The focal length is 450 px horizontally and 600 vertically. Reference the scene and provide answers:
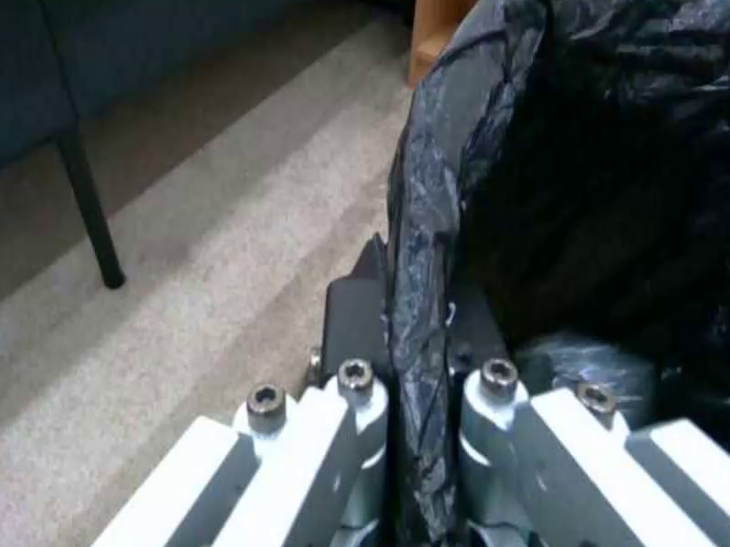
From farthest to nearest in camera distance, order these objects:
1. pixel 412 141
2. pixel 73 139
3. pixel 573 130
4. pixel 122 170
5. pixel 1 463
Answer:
1. pixel 122 170
2. pixel 73 139
3. pixel 1 463
4. pixel 573 130
5. pixel 412 141

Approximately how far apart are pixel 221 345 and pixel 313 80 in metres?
0.60

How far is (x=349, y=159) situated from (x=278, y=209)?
0.17 metres

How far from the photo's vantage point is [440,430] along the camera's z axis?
0.09 meters

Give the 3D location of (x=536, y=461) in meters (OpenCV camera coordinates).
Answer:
(0.030, 0.025, 0.079)

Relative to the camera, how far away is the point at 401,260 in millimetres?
104

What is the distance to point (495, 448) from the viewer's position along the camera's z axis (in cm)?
8.7

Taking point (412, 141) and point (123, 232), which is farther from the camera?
point (123, 232)

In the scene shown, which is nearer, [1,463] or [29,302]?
[1,463]

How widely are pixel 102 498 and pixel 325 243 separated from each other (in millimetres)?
378

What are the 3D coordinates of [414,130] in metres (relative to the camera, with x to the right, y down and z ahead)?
(0.013, -0.028, 0.115)

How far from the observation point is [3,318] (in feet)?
1.80

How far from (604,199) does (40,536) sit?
1.644 feet

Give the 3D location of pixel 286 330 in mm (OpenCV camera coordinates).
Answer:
(-103, 55, 576)

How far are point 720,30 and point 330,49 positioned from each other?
1054 mm

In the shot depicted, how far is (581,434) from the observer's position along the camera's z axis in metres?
0.07

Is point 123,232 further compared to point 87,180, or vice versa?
point 123,232

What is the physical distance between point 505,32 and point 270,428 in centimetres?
10.1

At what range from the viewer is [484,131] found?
4.68 inches

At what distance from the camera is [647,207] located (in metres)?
0.18

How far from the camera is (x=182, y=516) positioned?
0.218 ft

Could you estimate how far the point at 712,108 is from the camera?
157mm

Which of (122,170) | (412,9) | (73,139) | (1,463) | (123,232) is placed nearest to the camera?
(1,463)
